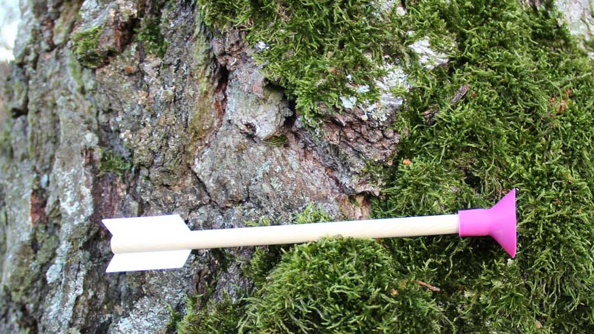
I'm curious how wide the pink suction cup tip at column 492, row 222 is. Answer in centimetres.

3.8 centimetres

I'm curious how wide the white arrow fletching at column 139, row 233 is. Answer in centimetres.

3.8 centimetres

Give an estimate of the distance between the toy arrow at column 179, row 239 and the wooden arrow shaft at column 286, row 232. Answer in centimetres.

7.9 centimetres

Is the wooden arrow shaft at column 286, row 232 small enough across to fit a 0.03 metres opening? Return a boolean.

True

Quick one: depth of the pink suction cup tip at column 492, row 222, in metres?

0.467 metres

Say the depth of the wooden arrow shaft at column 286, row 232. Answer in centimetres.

46.6 centimetres

